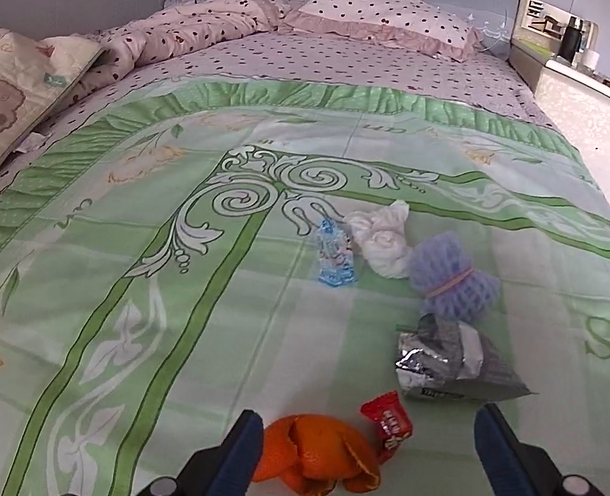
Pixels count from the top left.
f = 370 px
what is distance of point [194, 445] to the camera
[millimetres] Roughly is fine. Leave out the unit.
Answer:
182
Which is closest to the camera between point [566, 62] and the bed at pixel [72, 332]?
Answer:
bed at pixel [72, 332]
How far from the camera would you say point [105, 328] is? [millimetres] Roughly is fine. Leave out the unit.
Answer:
249
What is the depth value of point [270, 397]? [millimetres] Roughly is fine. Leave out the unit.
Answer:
209
